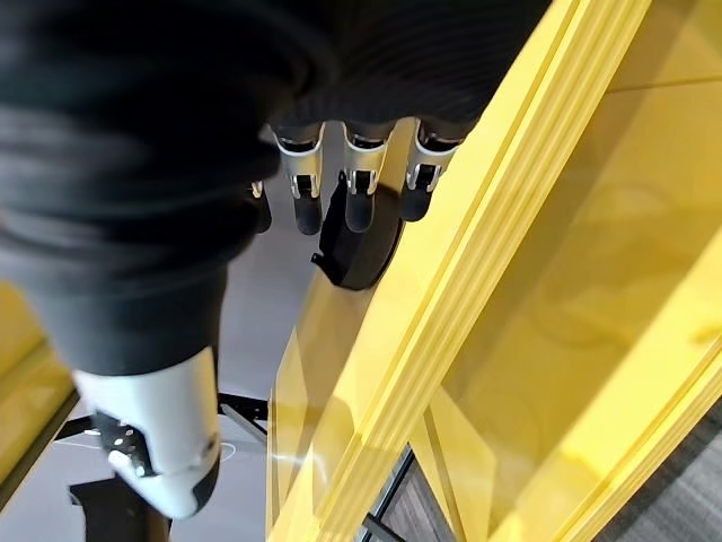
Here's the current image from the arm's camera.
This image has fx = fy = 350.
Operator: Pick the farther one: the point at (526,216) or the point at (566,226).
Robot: The point at (566,226)
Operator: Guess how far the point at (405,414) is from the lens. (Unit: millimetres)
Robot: About 268 mm
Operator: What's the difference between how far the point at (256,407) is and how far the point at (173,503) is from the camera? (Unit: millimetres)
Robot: About 716 mm
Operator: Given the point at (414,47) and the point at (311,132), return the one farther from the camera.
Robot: The point at (311,132)
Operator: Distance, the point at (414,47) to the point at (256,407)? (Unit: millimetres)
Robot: About 838 mm
